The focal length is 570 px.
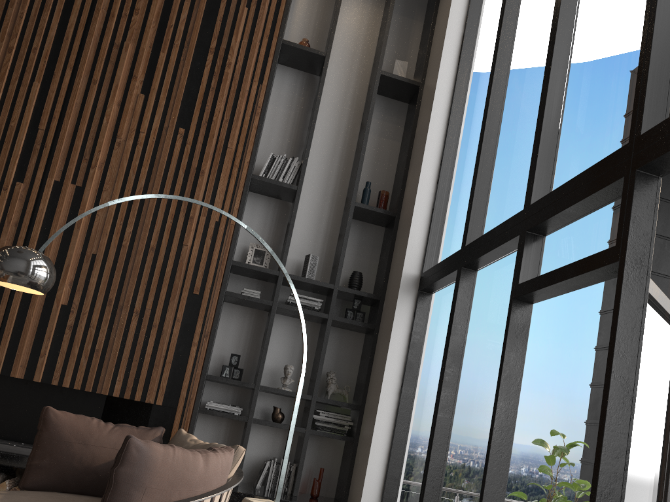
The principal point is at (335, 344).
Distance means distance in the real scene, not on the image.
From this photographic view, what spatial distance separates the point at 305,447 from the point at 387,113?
346cm

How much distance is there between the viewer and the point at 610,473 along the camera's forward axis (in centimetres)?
219

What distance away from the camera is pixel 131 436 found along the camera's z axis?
8.29ft

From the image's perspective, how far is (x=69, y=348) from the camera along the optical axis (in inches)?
178

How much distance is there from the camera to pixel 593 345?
22213 millimetres

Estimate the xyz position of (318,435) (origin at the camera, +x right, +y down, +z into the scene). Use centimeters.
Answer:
(-15, 80, 502)

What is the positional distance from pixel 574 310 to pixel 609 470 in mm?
22537

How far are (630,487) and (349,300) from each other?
3.62m

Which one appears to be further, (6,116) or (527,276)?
(6,116)

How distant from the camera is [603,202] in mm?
2688

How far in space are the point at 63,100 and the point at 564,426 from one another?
21.3 m

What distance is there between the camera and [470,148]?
15.4ft

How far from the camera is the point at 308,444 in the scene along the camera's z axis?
532 cm

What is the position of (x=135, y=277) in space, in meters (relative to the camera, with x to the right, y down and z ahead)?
(-1.62, -0.54, 4.66)

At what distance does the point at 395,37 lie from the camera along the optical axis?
5.95 m

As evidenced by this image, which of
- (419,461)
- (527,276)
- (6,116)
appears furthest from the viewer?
(6,116)

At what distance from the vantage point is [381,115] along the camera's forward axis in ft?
19.1

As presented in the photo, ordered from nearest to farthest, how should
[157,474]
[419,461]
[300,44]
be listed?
[157,474] < [419,461] < [300,44]

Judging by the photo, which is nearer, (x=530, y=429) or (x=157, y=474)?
(x=157, y=474)

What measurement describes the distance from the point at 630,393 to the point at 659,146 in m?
0.98

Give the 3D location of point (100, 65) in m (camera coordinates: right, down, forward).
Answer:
(-1.96, -2.33, 4.78)

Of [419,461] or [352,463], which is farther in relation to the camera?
[352,463]

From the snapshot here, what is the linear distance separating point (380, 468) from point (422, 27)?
4.58 meters
